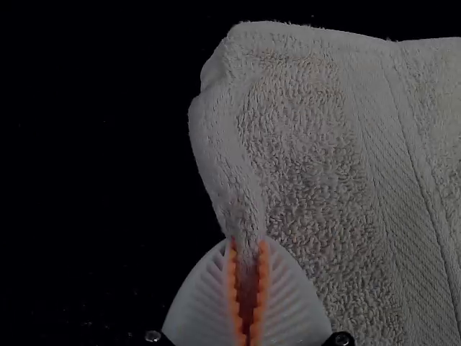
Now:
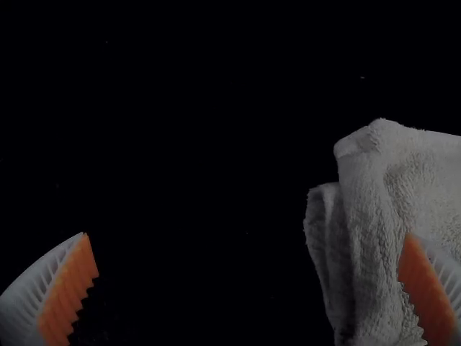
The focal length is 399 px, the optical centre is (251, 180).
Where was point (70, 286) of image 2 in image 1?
on the gripper
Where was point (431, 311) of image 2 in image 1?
on the gripper
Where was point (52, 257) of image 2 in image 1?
on the gripper
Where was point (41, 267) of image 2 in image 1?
on the gripper
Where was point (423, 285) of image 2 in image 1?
on the gripper
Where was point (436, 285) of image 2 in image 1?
on the gripper
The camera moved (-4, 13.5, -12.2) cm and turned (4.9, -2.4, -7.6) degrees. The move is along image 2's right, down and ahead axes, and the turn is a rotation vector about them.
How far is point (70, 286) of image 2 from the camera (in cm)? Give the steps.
In image 1: it moves with the camera, so can't triangulate
Depth ≈ 10.5 cm
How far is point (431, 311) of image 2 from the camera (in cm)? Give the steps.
In image 1: it moves with the camera, so can't triangulate
Depth ≈ 9.9 cm
